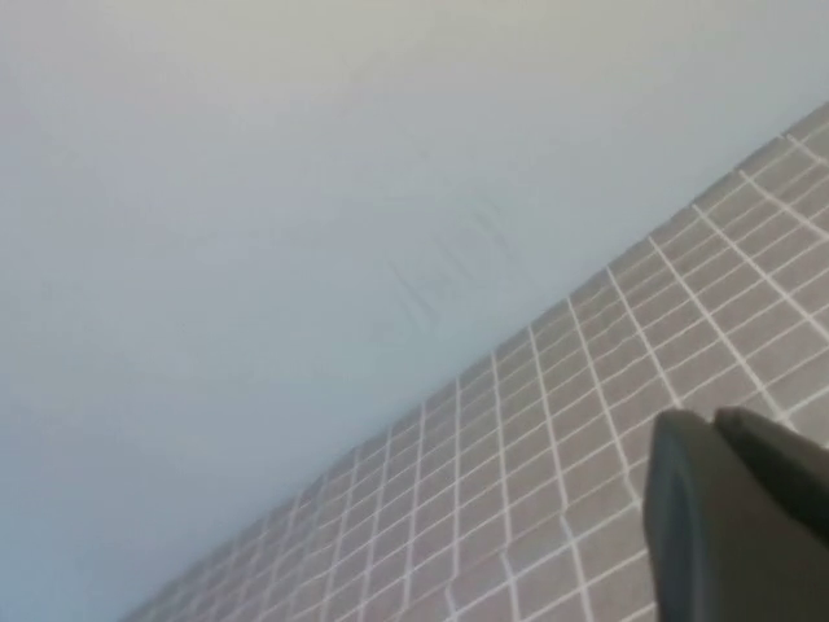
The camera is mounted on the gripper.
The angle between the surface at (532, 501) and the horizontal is 0 deg.
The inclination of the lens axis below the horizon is 15 deg.
